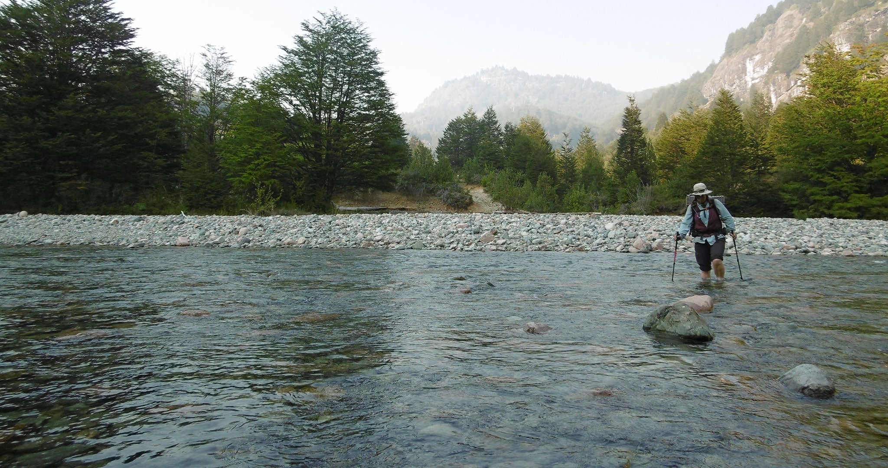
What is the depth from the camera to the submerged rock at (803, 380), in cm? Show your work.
Edges: (781, 375), (832, 395)
Real span across the line of sight ~ 32.5 cm
Span in the image = sqrt((832 - 781)**2 + (395 - 375)**2) = 55 px
Focal length ~ 460 px
Distance from the camera = focal length * real span / span in the image = 460 * 32.5 / 55 = 271.8 cm
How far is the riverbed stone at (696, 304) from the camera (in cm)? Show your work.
Edges: (678, 302), (713, 302)
Real span across the line of sight ~ 38.9 cm
Span in the image = 713 - 678 = 35 px
Distance from the camera = focal length * real span / span in the image = 460 * 38.9 / 35 = 511.3 cm
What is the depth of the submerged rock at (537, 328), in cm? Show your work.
Edges: (523, 325), (550, 329)
Real span across the line of sight ~ 24.5 cm
Span in the image = sqrt((550 - 523)**2 + (329 - 325)**2) = 27 px
Distance from the camera = focal length * real span / span in the image = 460 * 24.5 / 27 = 417.4 cm
